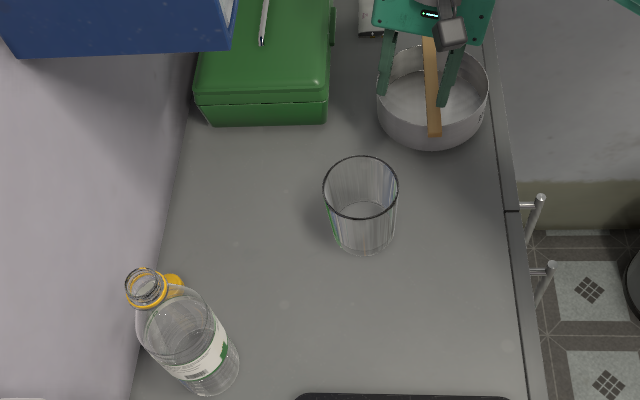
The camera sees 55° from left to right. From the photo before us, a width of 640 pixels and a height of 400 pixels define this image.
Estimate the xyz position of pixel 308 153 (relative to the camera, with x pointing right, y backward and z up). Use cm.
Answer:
(-1.5, -77.4, 5.9)

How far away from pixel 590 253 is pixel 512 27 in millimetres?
750

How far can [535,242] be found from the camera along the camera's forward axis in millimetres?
1552

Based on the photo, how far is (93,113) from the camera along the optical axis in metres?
0.562

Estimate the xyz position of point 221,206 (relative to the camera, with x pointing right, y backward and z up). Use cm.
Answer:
(-12.0, -74.4, -0.8)

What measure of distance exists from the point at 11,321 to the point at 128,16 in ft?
0.754

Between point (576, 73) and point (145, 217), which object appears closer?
point (145, 217)

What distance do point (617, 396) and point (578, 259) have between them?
1.098ft

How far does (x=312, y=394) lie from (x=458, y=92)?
43.0cm

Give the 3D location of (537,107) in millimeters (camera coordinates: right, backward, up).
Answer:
(418, -1175, 178)

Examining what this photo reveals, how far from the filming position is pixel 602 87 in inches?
44.10

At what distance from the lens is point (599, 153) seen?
4.224 feet

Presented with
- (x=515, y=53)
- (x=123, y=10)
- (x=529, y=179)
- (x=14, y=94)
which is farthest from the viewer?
(x=529, y=179)

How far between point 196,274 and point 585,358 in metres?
1.050

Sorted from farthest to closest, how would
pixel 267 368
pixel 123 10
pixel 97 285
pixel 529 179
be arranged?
pixel 529 179
pixel 267 368
pixel 97 285
pixel 123 10

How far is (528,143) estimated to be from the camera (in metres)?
1.270

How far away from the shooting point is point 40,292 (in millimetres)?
472

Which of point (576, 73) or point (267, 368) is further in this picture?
point (576, 73)

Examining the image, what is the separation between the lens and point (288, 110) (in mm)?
765

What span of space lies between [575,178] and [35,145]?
1.198 meters

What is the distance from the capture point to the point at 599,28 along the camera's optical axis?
1004 millimetres

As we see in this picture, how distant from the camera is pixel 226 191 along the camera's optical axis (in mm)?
755

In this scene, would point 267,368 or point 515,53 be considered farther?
point 515,53
